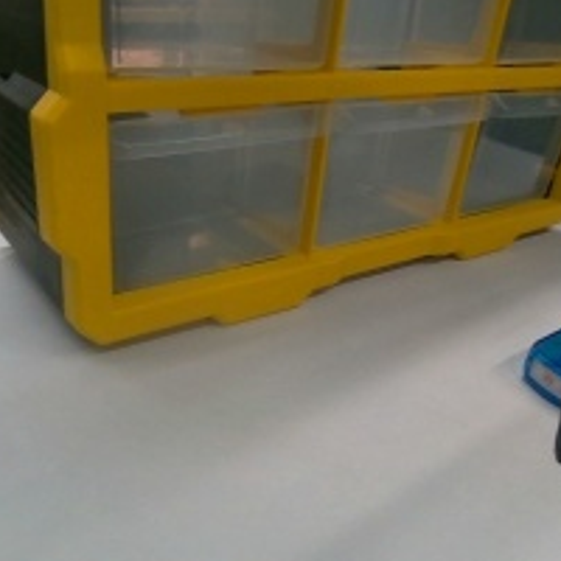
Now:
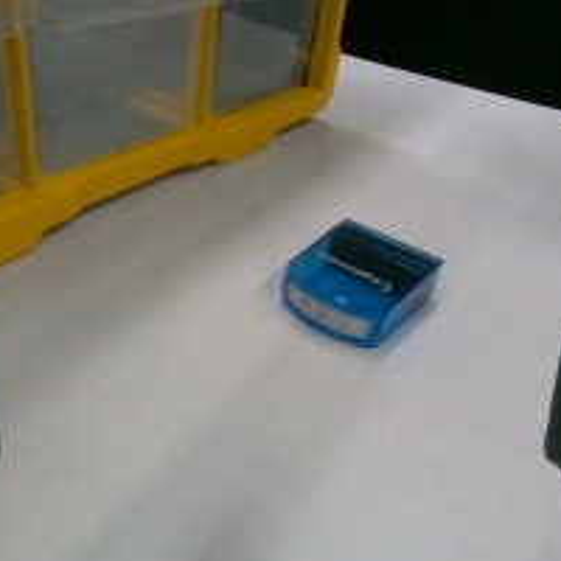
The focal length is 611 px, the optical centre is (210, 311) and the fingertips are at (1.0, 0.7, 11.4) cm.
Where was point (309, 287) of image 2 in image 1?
[556, 366]
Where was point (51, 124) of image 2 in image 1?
[329, 207]
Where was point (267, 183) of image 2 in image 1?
[507, 279]
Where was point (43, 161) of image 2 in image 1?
[318, 236]
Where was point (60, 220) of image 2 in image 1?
[324, 285]
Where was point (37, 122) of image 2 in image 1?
[322, 204]
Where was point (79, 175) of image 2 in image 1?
[344, 250]
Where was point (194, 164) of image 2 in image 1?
[438, 255]
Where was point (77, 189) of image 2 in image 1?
[341, 261]
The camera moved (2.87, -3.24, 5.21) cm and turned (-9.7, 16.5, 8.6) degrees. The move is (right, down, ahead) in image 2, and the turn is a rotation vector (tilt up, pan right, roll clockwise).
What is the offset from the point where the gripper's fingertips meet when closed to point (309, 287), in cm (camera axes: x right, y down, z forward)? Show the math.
Same point in image 1: (556, 366)
Lens distortion: small
With the camera's turn undone = (556, 366) rotated by (9.7, -16.5, -8.6) degrees = (349, 227)
Shift in y = 227 - 287 = -60 px
Pixels from centre = 227 - 311 = -84 px
Depth = (focal length × move down - pixels from centre × move ahead) / shift = (611 × (-3.24) - (-84) × 5.21) / (-60) = (-1979.64 - (-437.64)) / (-60) = -1542 / (-60) = 25.7 cm
Right of the camera = (x - centre x) × depth / focal length = (309 - 210) × 25.7 / 611 = 4.2 cm
Down from the camera = (y - centre y) × depth / focal length = (287 - 311) × 25.7 / 611 = -1.0 cm
Offset = (right, down, depth) - fingertips = (4.2, -1.0, 25.7) - (1.0, 0.7, 11.4) = (3.2, -1.7, 14.3) cm
Between the fingers? no
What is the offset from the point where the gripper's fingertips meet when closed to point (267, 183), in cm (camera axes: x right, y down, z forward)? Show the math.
Same point in image 1: (507, 279)
Lens distortion: small
With the camera's turn undone = (507, 279) rotated by (9.7, -16.5, -8.6) degrees = (302, 151)
Shift in x = 302 - 267 = 35 px
Pixels from centre = 302 - 210 = 92 px
Depth = (focal length × move right - pixels from centre × move ahead) / shift = (611 × 2.87 - 92 × 5.21) / 35 = (1753.57 - 479.32) / 35 = 1274.25 / 35 = 36.4 cm
Right of the camera = (x - centre x) × depth / focal length = (267 - 210) × 36.4 / 611 = 3.4 cm
Down from the camera = (y - centre y) × depth / focal length = (183 - 311) × 36.4 / 611 = -7.6 cm
Offset = (right, down, depth) - fingertips = (3.4, -7.6, 36.4) - (1.0, 0.7, 11.4) = (2.4, -8.3, 25.0) cm
Between the fingers? no
